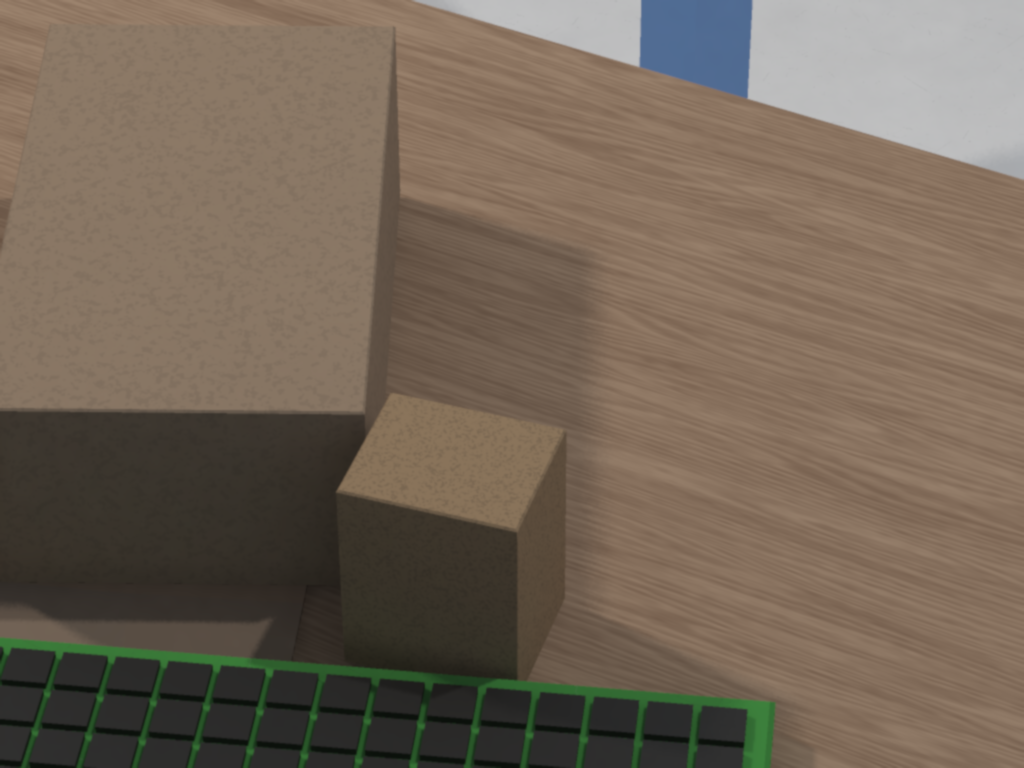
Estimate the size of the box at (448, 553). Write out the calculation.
Actual size ≈ 9.6 cm
Edge pixels: (439, 673), (461, 408)
Size in the image = √((461 − 439)² + (673 − 408)²) = 266 px
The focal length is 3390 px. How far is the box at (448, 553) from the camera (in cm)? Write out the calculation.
Depth = focal length × actual size / size in the image = 3390 × 9.6 / 266 = 122.3 cm
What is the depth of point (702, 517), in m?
1.289
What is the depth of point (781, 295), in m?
1.392
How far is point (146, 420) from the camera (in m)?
1.206
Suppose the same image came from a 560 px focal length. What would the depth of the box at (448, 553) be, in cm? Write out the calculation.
Depth = focal length × actual size / size in the image = 560 × 9.6 / 266 = 20.2 cm
